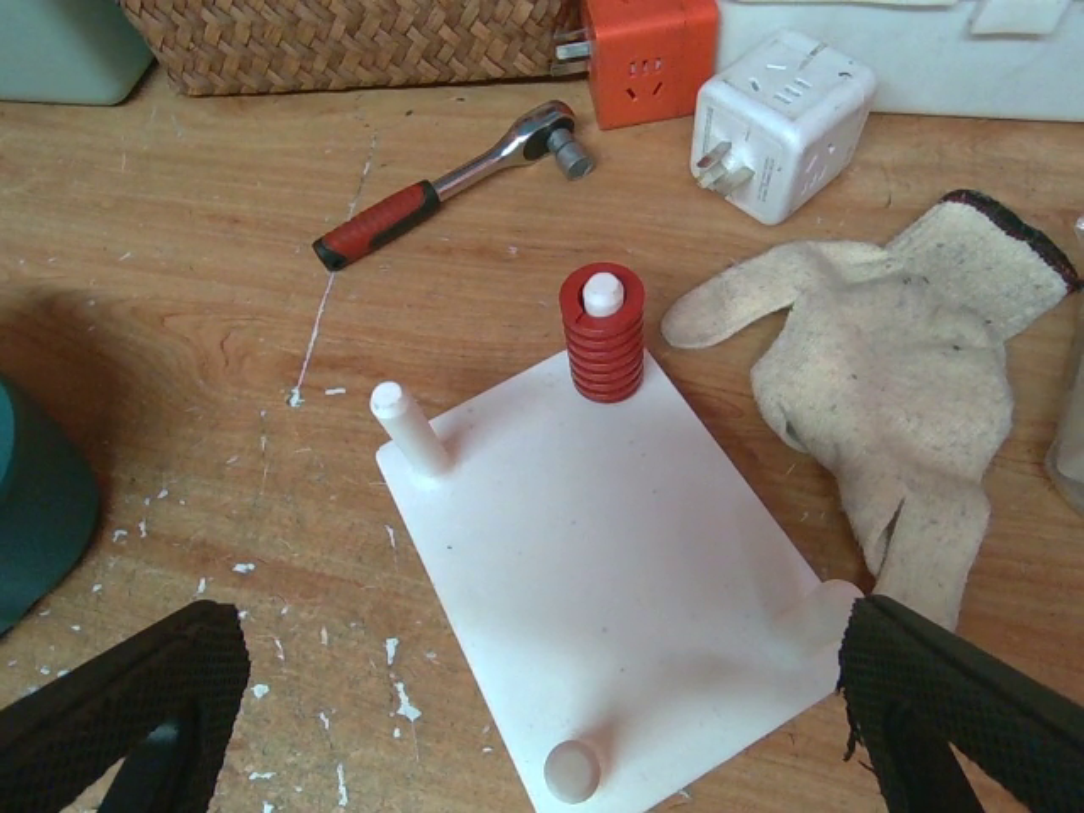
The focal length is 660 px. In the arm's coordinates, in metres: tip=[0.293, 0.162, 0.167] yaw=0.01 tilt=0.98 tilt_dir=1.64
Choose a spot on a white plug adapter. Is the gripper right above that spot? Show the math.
White plug adapter: at (781, 119)
Going straight down, the gripper lands at: (588, 708)
Gap right in the image ~ 0.089 m
Gap up in the image ~ 0.218 m
Image right, in the arm's axes = (cos(yaw), sin(yaw)) = (cos(0.01), sin(0.01)) = (1.000, 0.010)
Image up, in the arm's axes = (-sin(yaw), cos(yaw)) = (-0.010, 1.000)
Move = gap right * image right + gap up * image up = 0.089 * (1.000, 0.010) + 0.218 * (-0.010, 1.000) = (0.087, 0.219) m
New position = tip + move = (0.293, 0.162) + (0.087, 0.219) = (0.380, 0.381) m
Length of the move = sqrt(0.087**2 + 0.219**2) = 0.236 m
Lined up (within 0.02 m)? 0.236 >= 0.02, so no
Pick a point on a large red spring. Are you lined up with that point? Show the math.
Large red spring: at (603, 342)
Going straight down, the gripper lands at: (588, 708)
Gap right in the image ~ 0.011 m
Gap up in the image ~ 0.113 m
Image right, in the arm's axes = (cos(yaw), sin(yaw)) = (cos(0.01), sin(0.01)) = (1.000, 0.010)
Image up, in the arm's axes = (-sin(yaw), cos(yaw)) = (-0.010, 1.000)
Move = gap right * image right + gap up * image up = 0.011 * (1.000, 0.010) + 0.113 * (-0.010, 1.000) = (0.010, 0.113) m
New position = tip + move = (0.293, 0.162) + (0.010, 0.113) = (0.303, 0.275) m
Length of the move = sqrt(0.010**2 + 0.113**2) = 0.113 m
Lined up (within 0.02 m)? 0.113 >= 0.02, so no
